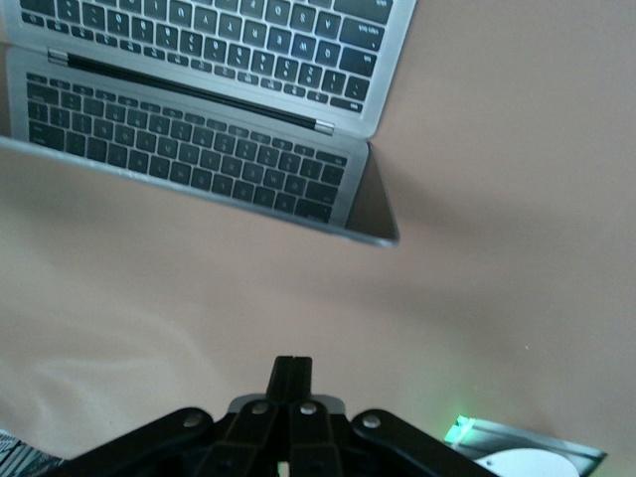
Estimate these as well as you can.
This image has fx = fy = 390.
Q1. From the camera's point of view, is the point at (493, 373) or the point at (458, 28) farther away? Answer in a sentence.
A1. The point at (493, 373) sits farther back.

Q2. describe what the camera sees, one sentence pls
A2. A silver laptop with black keys sits on a beige surface, its keyboard mirrored in the dark screen, with black robot hardware at the bottom and a white rounded object near a green glow at bottom right.

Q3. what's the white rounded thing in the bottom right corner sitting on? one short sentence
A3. It's on a flat, dark pad-like object.

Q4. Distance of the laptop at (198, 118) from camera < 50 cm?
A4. yes

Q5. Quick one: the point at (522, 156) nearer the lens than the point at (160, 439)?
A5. no

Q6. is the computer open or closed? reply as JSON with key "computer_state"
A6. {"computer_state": "open"}

